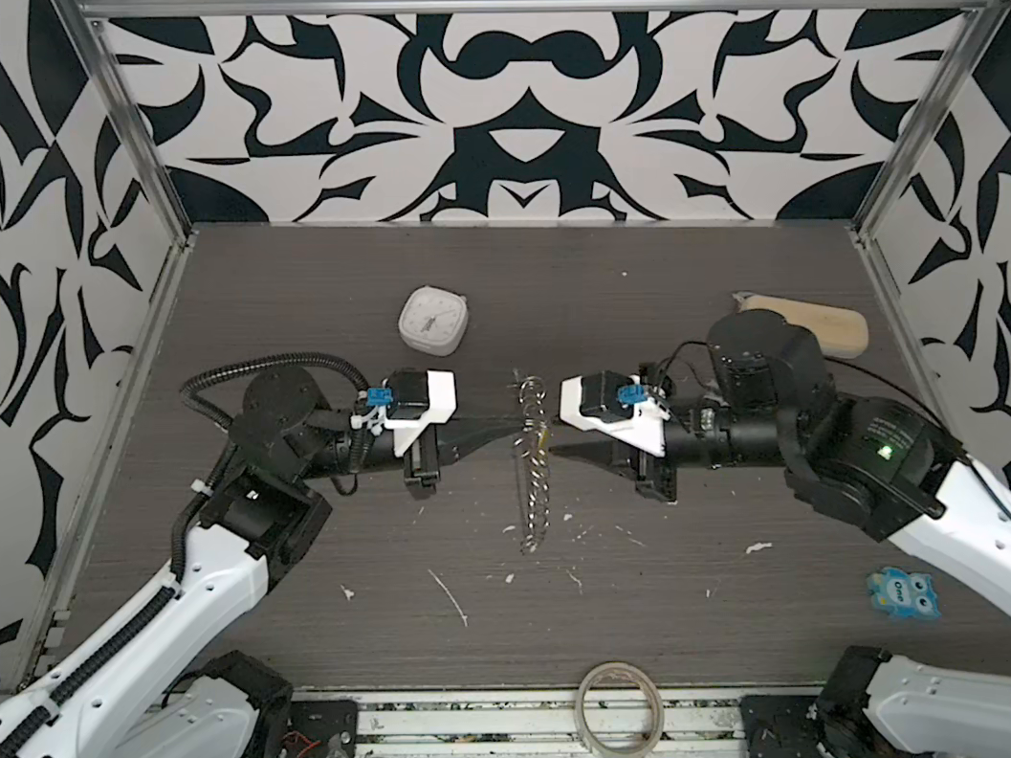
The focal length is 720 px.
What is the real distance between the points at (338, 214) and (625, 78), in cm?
53.3
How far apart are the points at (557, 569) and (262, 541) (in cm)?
43.5
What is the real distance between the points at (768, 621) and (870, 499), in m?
0.458
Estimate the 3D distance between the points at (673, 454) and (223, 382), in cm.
32.9
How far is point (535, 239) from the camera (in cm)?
123.5
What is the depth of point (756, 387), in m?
0.493
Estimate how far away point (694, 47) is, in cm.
102.8
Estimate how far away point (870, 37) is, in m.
1.016
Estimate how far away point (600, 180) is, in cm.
120.9
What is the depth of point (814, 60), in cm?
104.2
